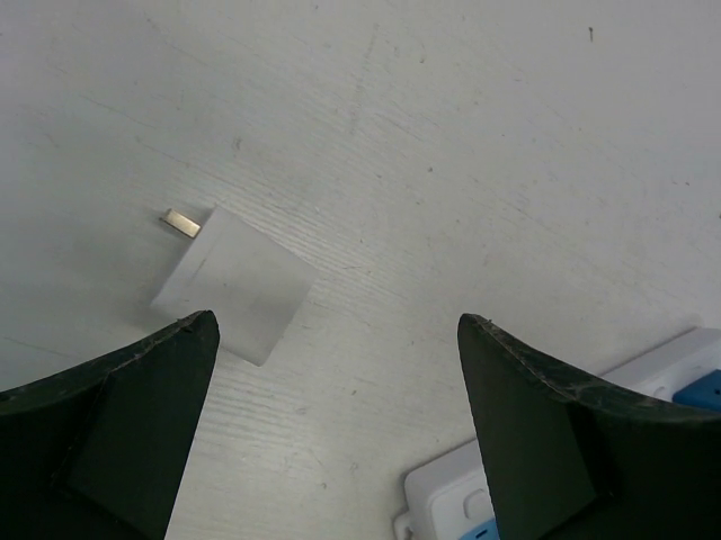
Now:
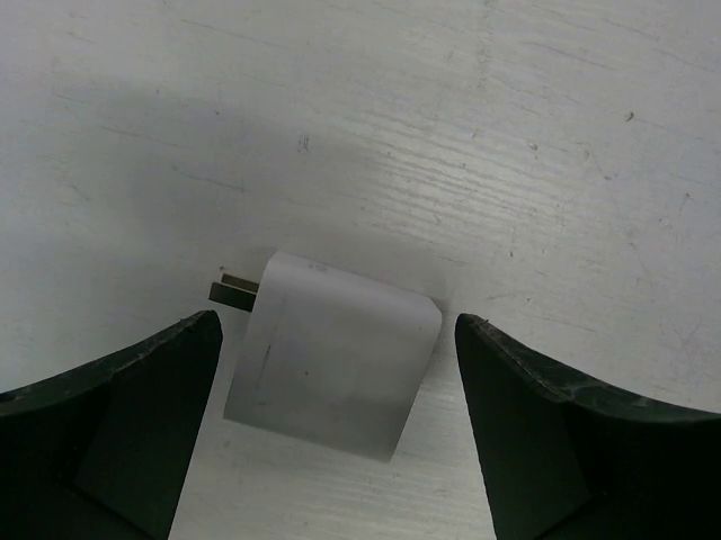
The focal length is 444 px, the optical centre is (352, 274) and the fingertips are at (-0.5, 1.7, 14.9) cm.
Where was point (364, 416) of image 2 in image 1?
[255, 325]
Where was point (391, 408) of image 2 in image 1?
[274, 322]
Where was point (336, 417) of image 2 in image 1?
[237, 323]
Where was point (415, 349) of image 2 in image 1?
[296, 293]
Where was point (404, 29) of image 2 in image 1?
[310, 88]
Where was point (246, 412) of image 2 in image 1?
[173, 302]
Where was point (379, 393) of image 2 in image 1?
[268, 309]
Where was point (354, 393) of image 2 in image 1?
[252, 306]
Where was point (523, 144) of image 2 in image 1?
[372, 174]
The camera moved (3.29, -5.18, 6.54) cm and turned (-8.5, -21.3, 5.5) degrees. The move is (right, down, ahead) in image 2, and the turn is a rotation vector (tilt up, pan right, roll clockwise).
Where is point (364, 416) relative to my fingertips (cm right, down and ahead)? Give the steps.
Same point in image 1: (255, 325)
Lens distortion: small
Corrected for the turn = (255, 325) rotated by (8.5, 21.3, -5.5) degrees = (424, 259)
Shift in y = 259 - 416 = -157 px
Pixels from centre = 259 - 274 = -15 px
Depth = (focal length · move down - pixels from centre · move ahead) / shift = (444 · (-5.18) - (-15) · 6.54) / (-157) = (-2299.92 - (-98.1)) / (-157) = -2201.82 / (-157) = 14.0 cm
Right of the camera = (x - centre x) · depth / focal length = (364 - 352) · 14.0 / 444 = 0.4 cm
Down from the camera = (y - centre y) · depth / focal length = (416 - 274) · 14.0 / 444 = 4.5 cm
Offset = (right, down, depth) - fingertips = (0.4, 4.5, 14.0) - (-0.5, 1.7, 14.9) = (0.9, 2.8, -0.9) cm
Between the fingers? maybe
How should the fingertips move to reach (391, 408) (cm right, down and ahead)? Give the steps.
Same point in image 1: (274, 322)
Lens distortion: small
Corrected for the turn = (274, 322) rotated by (8.5, 21.3, -5.5) degrees = (443, 255)
Shift in y = 255 - 408 = -153 px
Pixels from centre = 255 - 274 = -19 px
Depth = (focal length · move down - pixels from centre · move ahead) / shift = (444 · (-5.18) - (-19) · 6.54) / (-153) = (-2299.92 - (-124.26)) / (-153) = -2175.66 / (-153) = 14.2 cm
Right of the camera = (x - centre x) · depth / focal length = (391 - 352) · 14.2 / 444 = 1.2 cm
Down from the camera = (y - centre y) · depth / focal length = (408 - 274) · 14.2 / 444 = 4.3 cm
Offset = (right, down, depth) - fingertips = (1.2, 4.3, 14.2) - (-0.5, 1.7, 14.9) = (1.7, 2.6, -0.7) cm
Between the fingers? maybe
